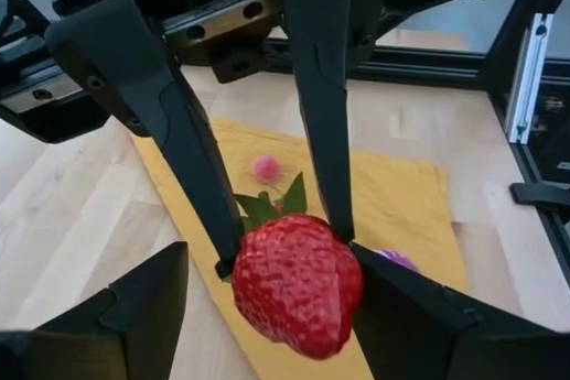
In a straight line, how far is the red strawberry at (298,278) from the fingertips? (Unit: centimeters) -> 3.2 centimeters
